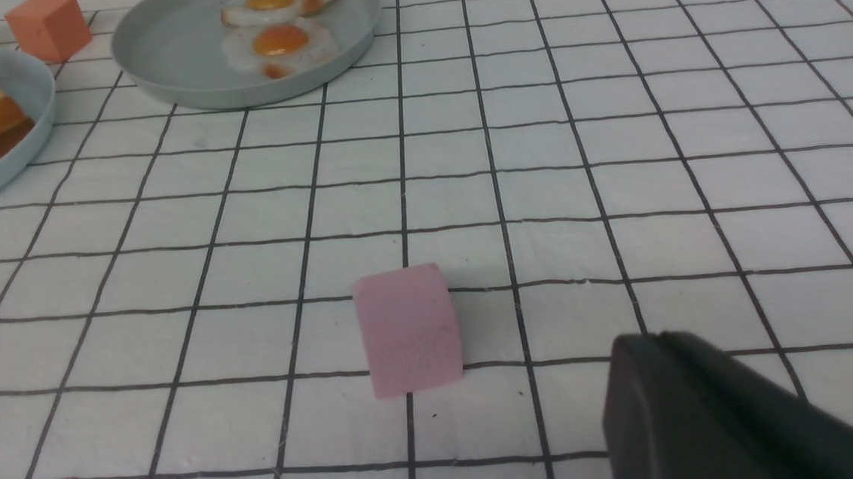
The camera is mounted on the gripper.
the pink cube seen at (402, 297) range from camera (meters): 0.26
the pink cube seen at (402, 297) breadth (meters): 0.04
